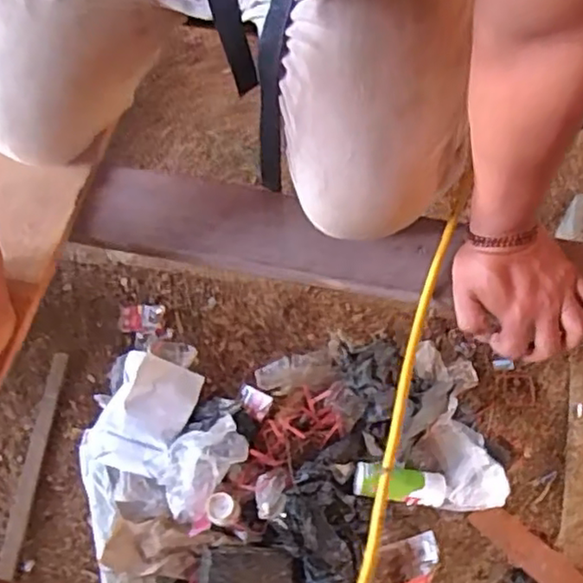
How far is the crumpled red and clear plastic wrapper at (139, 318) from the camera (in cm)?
153.5
